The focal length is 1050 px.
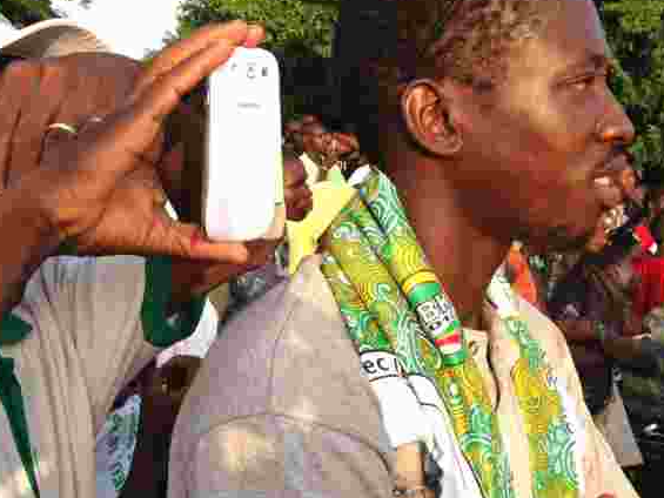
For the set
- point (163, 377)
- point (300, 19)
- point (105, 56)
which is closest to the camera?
point (105, 56)

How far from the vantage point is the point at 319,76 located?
17239mm

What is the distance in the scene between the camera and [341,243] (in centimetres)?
159

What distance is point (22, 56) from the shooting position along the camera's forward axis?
1.68 m

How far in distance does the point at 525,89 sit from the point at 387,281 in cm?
38

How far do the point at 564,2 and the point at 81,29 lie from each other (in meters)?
0.76

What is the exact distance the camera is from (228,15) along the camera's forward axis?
17.3 meters

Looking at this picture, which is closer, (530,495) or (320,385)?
(320,385)

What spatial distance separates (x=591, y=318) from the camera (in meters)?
5.49

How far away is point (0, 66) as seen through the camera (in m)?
1.66

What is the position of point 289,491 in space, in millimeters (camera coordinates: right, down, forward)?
(-52, 296, 1276)

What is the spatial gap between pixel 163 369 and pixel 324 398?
189 cm

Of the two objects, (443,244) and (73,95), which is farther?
(443,244)

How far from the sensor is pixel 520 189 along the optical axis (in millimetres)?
1691

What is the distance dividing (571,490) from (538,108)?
62cm

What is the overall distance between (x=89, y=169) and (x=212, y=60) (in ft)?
0.59

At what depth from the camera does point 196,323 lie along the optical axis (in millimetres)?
1712

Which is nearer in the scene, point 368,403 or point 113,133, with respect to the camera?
point 113,133

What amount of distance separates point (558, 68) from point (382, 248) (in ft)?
1.30

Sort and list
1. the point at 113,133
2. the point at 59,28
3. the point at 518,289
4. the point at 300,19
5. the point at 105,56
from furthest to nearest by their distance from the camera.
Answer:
the point at 300,19, the point at 518,289, the point at 59,28, the point at 105,56, the point at 113,133

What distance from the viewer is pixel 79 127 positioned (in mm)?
1212

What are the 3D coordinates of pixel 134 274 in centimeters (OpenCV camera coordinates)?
(-33, 4, 176)

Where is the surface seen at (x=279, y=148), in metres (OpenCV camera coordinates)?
(-0.06, -0.11, 1.15)
